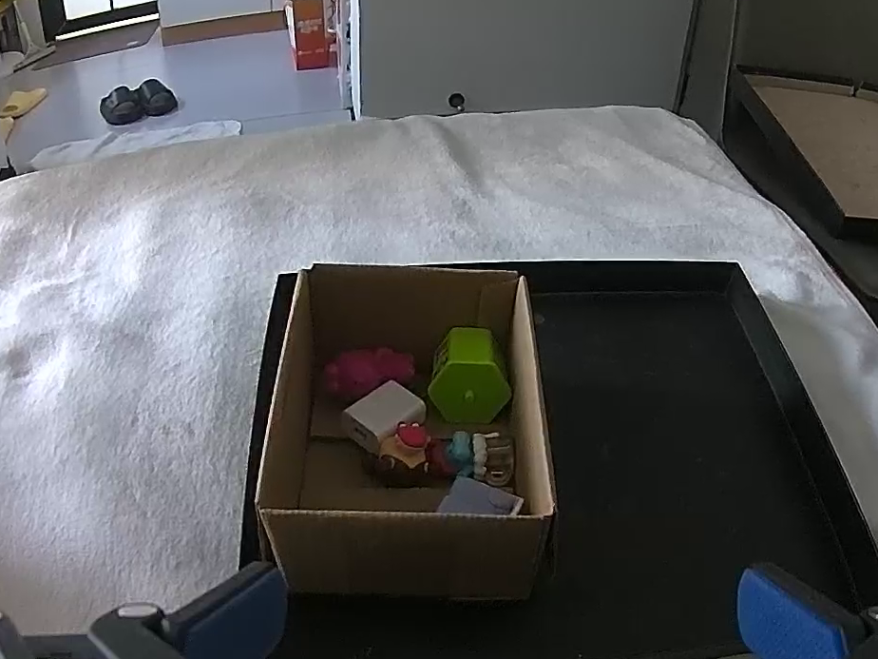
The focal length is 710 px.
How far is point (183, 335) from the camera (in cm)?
53.0
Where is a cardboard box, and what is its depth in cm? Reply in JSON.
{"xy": [344, 533], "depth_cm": 32.4}
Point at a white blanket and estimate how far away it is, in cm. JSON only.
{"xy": [17, 378], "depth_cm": 48.3}
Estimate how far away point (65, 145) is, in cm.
168.6
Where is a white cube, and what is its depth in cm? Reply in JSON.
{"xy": [391, 404], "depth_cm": 44.8}
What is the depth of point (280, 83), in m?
2.005
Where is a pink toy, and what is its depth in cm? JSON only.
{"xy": [355, 374], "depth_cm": 45.5}
